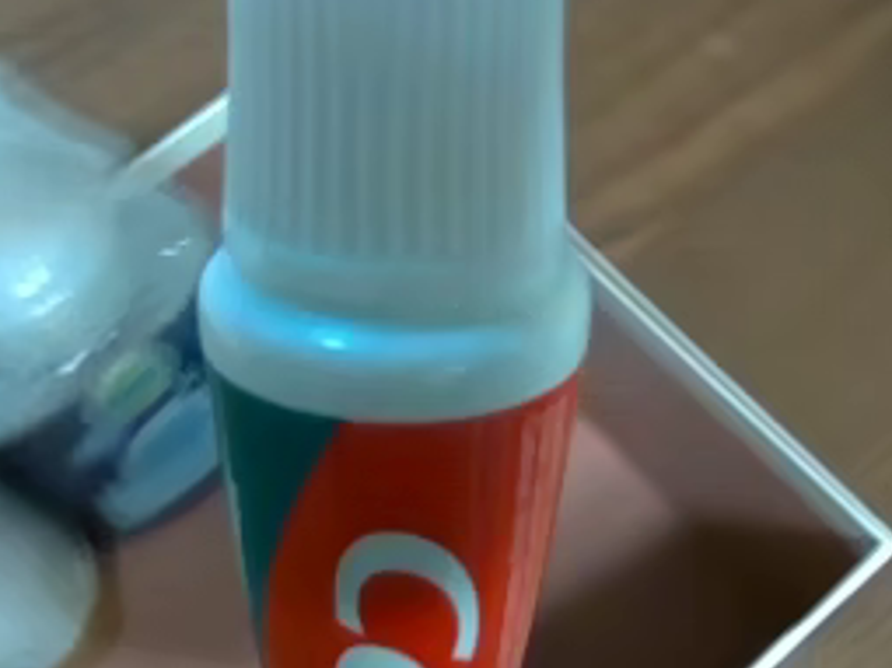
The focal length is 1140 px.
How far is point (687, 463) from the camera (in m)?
0.290
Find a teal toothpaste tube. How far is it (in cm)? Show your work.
Location: (397, 274)
Opposite edges: (225, 442), (568, 442)
Apparent size = 568 − 225 = 343 px
Real size ≈ 1.9 cm
Depth = focal length × real size / apparent size = 1140 × 1.9 / 343 = 6.3 cm
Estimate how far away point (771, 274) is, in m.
0.355
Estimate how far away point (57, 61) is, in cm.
42.9
